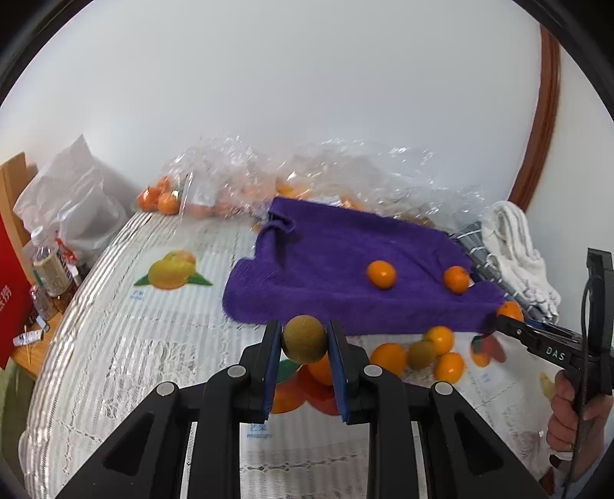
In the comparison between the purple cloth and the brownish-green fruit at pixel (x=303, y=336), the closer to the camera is the brownish-green fruit.
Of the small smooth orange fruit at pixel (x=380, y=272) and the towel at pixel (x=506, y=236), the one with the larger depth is the towel.
